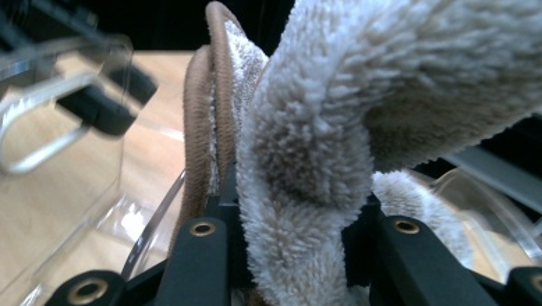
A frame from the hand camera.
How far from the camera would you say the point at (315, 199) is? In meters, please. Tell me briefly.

About 0.066 m.

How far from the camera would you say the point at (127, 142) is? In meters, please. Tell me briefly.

About 0.335 m.

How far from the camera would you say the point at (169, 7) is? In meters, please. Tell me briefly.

About 1.297 m.

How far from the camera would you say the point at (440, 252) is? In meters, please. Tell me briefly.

About 0.062 m.

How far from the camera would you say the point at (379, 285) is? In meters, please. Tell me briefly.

About 0.070 m.

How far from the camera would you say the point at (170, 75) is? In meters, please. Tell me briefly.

About 0.516 m.

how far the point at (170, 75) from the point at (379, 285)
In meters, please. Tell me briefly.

Looks like 0.514 m.

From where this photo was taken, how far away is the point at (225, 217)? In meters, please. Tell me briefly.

About 0.075 m.

